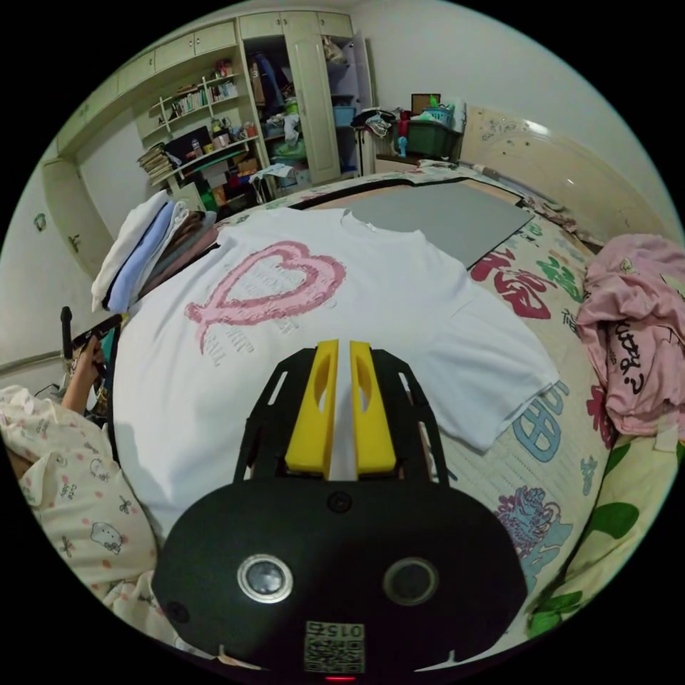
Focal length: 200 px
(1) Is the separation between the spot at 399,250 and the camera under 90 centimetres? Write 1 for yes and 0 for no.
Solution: 1
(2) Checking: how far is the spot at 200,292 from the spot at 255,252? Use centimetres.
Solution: 24.0
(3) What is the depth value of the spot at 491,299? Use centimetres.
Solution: 43.3
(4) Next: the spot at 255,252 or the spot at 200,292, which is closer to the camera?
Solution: spot at 200,292
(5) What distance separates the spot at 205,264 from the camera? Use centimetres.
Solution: 64.4
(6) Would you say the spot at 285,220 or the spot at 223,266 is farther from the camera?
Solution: spot at 285,220
